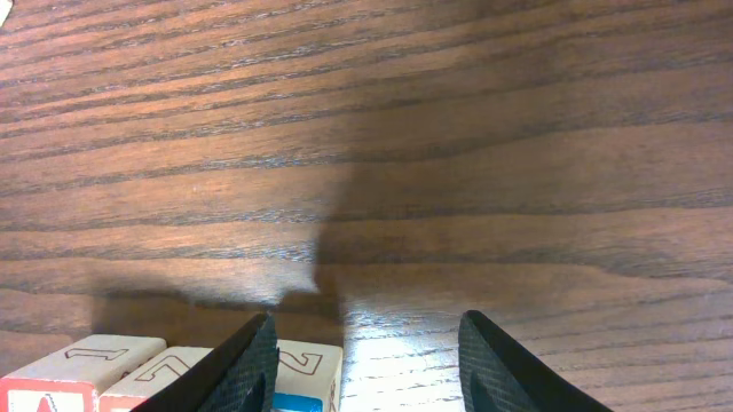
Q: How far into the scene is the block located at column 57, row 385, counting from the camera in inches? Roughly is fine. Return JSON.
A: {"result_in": 4}
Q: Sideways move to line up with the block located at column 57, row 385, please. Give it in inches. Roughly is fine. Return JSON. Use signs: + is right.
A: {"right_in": -3}
